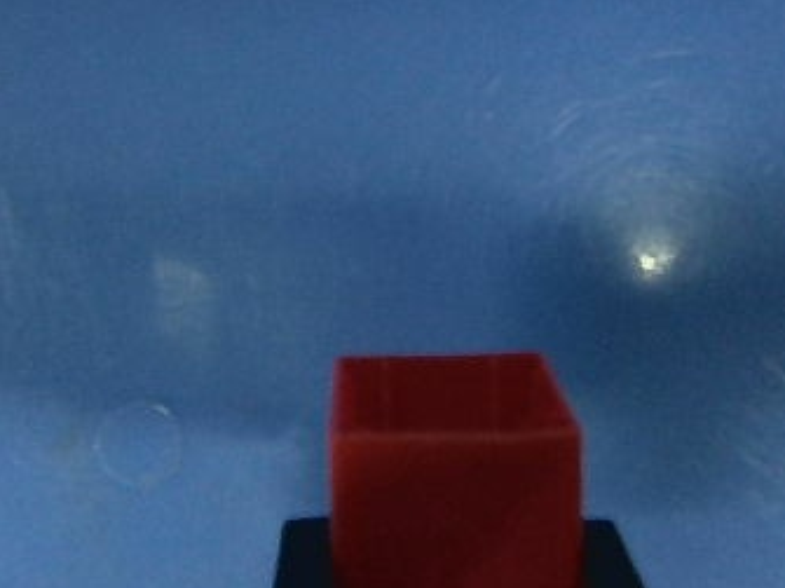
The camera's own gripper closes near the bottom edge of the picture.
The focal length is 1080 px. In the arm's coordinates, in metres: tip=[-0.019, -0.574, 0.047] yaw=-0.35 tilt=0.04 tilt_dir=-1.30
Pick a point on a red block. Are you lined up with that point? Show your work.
Red block: at (453, 523)
Where the gripper would land: (460, 575)
Offset right in the picture ≈ -0.002 m
Offset up in the picture ≈ 0.015 m
Picture right, in the arm's axes = (cos(yaw), sin(yaw)) = (cos(-0.35), sin(-0.35)) = (0.939, -0.343)
Picture up, in the arm's axes = (-sin(yaw), cos(yaw)) = (0.343, 0.939)
Move = offset right * picture right + offset up * picture up = -0.002 * (0.939, -0.343) + 0.015 * (0.343, 0.939) = (0.003, 0.015) m
New position = tip + move = (-0.019, -0.574) + (0.003, 0.015) = (-0.016, -0.559) m
Length of the move = sqrt(0.003^2 + 0.015^2) = 0.015 m
Lined up (within 0.02 m)? 0.015 < 0.02, so yes
